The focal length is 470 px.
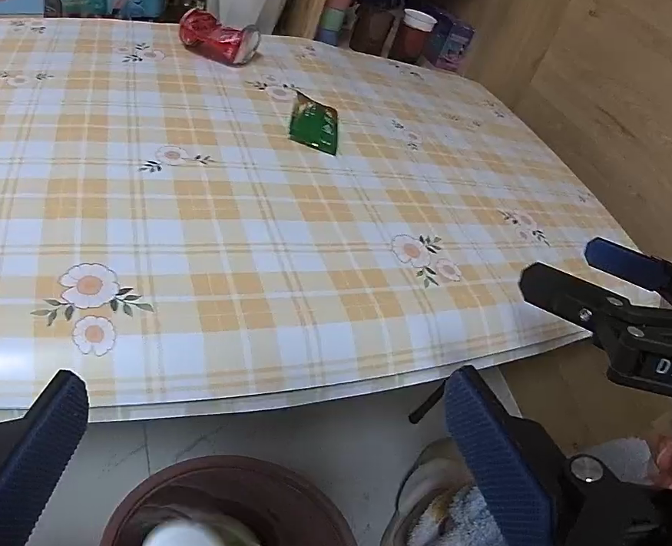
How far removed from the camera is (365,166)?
1.628 feet

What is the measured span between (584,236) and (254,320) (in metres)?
0.496

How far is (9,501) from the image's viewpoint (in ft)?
0.202

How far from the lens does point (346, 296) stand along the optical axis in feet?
1.161

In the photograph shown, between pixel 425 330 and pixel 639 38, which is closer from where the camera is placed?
pixel 425 330

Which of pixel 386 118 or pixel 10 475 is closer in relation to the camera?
pixel 10 475

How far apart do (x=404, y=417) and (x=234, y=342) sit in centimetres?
68.5

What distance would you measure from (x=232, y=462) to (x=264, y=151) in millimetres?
321

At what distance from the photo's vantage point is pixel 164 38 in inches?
22.44

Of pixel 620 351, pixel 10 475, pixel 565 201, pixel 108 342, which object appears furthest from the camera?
pixel 565 201

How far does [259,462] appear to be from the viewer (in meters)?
0.469

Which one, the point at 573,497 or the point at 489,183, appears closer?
the point at 573,497

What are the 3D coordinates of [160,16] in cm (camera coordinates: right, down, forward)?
(-26.4, -40.0, 62.1)

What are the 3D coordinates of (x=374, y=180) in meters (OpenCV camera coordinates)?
(0.041, -0.094, 0.480)

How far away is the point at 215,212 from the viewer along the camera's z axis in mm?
365

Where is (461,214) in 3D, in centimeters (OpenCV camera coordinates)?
(13.7, -6.1, 50.0)

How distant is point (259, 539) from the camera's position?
59.0 cm

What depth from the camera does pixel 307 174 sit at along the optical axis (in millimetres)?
447

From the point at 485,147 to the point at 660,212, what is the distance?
0.380 m

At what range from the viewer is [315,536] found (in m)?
0.496

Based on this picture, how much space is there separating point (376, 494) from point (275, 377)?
584 mm

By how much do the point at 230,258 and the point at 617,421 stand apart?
82.9 centimetres

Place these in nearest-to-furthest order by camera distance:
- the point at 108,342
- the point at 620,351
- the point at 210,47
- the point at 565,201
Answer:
the point at 620,351 < the point at 108,342 < the point at 210,47 < the point at 565,201
